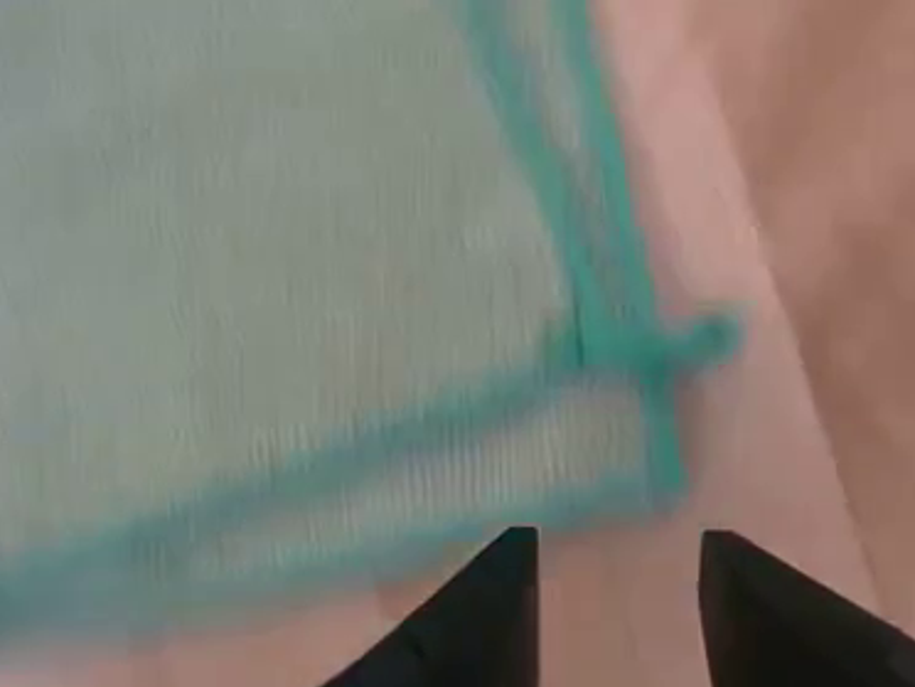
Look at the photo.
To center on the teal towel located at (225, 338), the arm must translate left.
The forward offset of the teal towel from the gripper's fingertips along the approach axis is 63 mm.
